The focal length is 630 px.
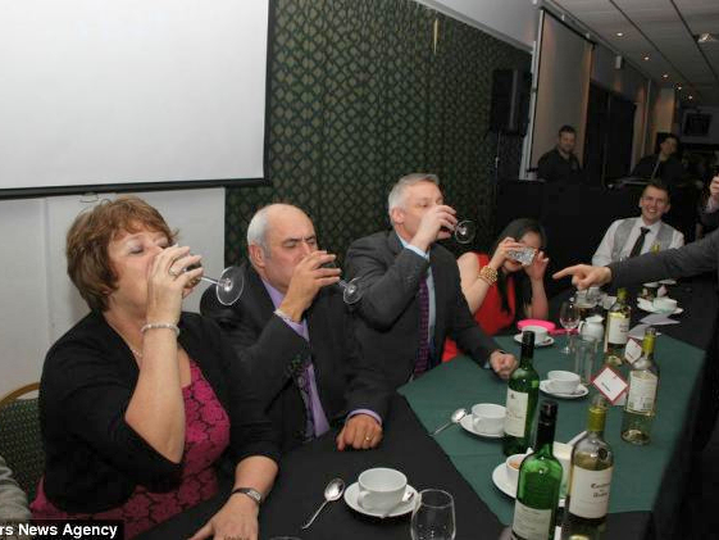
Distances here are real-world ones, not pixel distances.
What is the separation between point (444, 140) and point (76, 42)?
3.65 m

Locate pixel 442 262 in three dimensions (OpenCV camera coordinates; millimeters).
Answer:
(352, -33, 2658)

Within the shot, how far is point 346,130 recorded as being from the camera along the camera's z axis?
4519 mm

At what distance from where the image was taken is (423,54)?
5216mm

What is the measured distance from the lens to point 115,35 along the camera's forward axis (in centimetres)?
283

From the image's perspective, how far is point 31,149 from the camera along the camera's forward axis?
2633 mm

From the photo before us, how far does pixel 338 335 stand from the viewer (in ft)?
6.82

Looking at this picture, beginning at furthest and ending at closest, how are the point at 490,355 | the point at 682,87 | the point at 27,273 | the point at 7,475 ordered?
the point at 682,87 > the point at 27,273 > the point at 490,355 > the point at 7,475

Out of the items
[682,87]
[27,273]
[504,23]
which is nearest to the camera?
[27,273]

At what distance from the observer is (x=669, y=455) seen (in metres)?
1.68

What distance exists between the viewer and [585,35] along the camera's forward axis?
8870 millimetres

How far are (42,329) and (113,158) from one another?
2.78 feet

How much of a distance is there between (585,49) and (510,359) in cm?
821

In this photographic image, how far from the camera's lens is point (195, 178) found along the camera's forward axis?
3379 mm

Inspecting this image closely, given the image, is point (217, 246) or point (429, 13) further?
point (429, 13)

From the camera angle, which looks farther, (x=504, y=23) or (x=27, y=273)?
(x=504, y=23)

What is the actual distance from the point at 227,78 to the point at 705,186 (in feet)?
31.8

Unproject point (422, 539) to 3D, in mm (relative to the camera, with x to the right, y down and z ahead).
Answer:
(114, 489, 1141)

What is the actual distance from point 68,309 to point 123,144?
82 centimetres

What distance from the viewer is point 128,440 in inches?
50.6

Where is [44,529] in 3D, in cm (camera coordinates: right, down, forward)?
(-69, 57, 137)

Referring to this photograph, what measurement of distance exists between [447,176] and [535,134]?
2397 millimetres

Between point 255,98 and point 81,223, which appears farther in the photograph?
point 255,98
